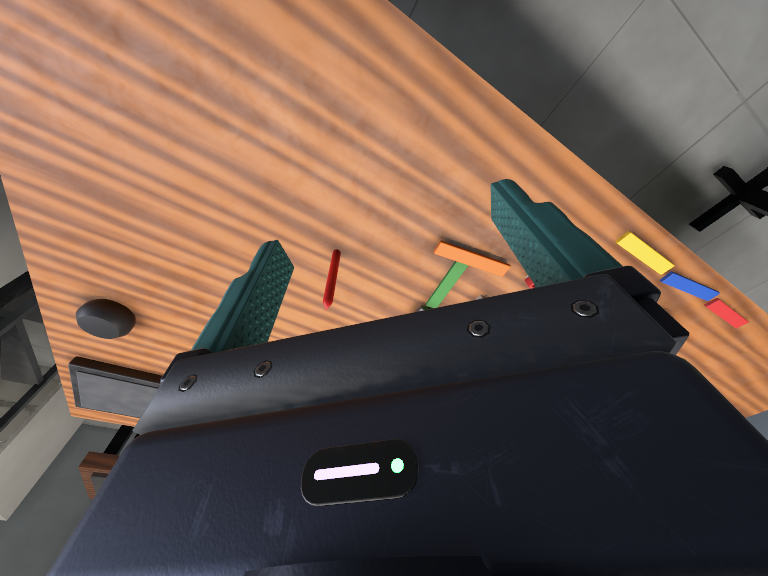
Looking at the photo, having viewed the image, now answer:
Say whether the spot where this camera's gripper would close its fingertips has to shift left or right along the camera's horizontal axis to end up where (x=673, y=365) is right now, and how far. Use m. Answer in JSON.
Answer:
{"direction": "right", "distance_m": 0.046}

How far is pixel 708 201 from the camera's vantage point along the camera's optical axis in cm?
130.7

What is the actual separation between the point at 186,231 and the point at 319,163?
0.285 m

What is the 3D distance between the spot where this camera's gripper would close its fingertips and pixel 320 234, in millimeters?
401

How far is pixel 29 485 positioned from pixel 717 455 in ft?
12.122

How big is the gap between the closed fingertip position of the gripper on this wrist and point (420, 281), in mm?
465

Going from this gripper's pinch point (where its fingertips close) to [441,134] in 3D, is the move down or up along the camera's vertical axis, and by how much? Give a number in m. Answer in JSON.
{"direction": "up", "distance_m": 0.198}

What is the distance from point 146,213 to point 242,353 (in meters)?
0.583

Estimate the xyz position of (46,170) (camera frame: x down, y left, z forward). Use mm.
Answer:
(-184, 528, 442)

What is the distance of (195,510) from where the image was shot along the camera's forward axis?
0.047 metres

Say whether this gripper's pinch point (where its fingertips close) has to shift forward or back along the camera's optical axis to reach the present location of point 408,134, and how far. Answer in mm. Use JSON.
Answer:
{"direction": "forward", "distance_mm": 271}

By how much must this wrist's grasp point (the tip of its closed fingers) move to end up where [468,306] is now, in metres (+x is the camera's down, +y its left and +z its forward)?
(0.035, -0.020, -0.085)

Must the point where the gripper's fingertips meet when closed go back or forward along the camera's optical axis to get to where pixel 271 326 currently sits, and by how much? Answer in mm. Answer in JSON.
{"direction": "back", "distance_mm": 21}

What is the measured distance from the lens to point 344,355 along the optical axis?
6.4cm

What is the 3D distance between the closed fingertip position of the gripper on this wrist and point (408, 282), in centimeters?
46.2

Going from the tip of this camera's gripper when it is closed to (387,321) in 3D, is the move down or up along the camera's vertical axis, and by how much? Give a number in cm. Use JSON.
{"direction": "down", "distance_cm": 3.9}

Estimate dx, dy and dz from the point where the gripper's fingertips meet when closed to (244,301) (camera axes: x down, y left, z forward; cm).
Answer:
(3.7, 5.6, -3.4)

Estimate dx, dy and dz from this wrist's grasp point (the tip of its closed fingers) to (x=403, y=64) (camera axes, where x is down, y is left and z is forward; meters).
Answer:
(-0.259, -0.026, 0.217)

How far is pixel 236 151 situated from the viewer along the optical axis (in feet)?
1.412

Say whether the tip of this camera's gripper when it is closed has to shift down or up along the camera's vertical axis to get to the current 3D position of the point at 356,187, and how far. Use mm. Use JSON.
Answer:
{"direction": "up", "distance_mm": 136}
